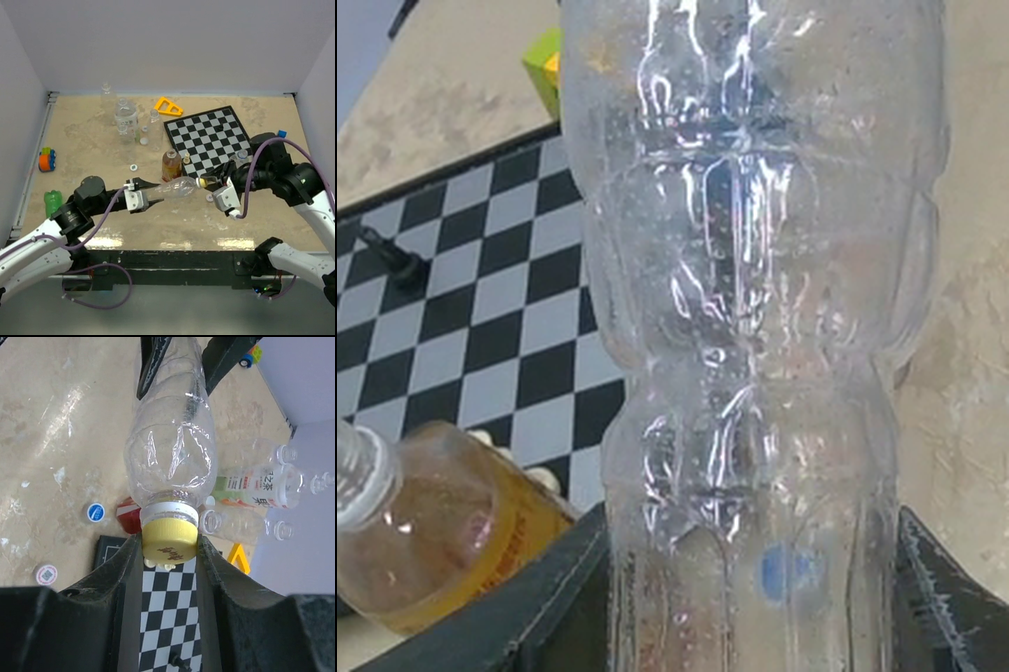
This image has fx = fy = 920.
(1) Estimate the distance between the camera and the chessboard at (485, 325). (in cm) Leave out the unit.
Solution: 53.5
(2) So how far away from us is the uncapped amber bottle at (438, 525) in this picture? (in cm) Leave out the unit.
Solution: 27.9
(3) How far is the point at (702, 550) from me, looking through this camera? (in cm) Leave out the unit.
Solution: 10.3
